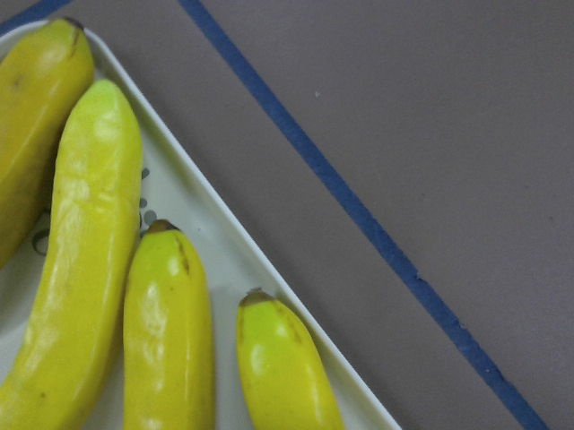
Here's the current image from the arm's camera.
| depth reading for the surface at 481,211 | 221 mm |
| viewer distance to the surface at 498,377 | 205 mm |
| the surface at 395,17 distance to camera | 239 mm |
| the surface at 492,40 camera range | 240 mm |
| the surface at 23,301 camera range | 199 mm |
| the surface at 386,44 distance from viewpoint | 235 mm |
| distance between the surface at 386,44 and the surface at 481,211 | 107 mm |
